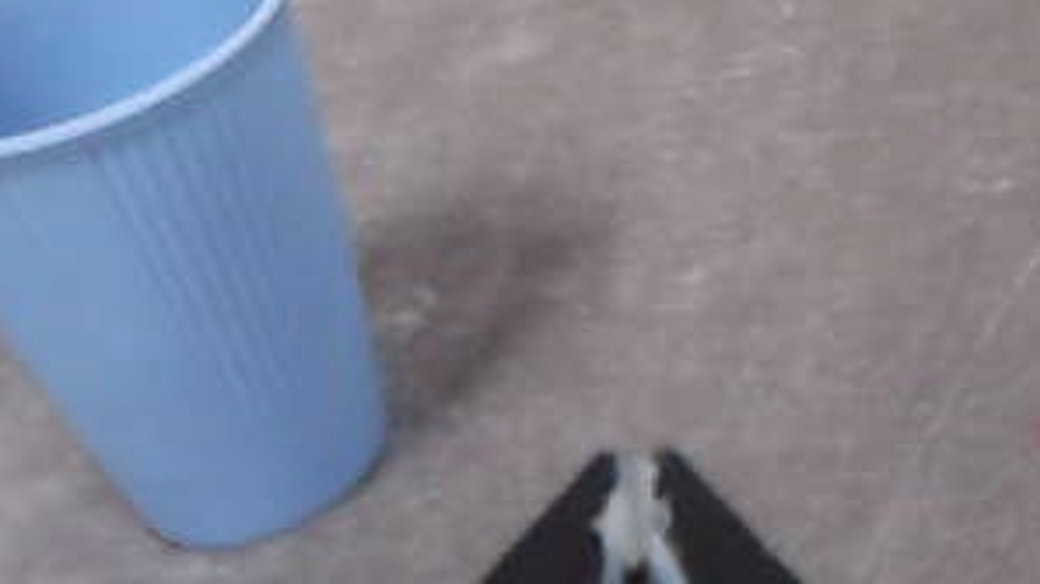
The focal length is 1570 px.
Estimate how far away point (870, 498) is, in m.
0.29
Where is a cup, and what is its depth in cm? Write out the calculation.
Pixel: (148, 239)
Edge pixels: (12, 348), (319, 127)
Size in pixels = √((319 − 12)² + (348 − 127)²) = 378 px
Physical size ≈ 6.9 cm
Distance from the camera = focal length × physical size ÷ size in pixels = 1570 × 6.9 ÷ 378 = 28.7 cm
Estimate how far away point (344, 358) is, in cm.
32.2
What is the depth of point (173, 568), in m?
0.32
